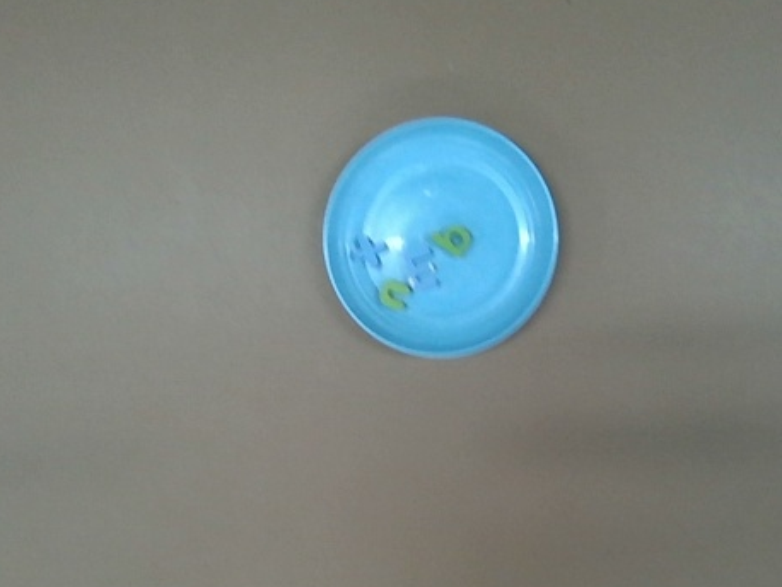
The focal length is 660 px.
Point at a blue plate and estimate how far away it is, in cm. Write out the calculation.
Position in the image: (506, 302)
Endpoints: (441, 118), (441, 357)
Span in the image = 357 - 118 = 239 px
Actual span: about 20.1 cm
Distance = focal length * actual span / span in the image = 660 * 20.1 / 239 = 55.5 cm
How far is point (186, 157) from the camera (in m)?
0.586
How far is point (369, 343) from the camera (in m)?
0.606
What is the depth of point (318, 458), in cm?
62.7
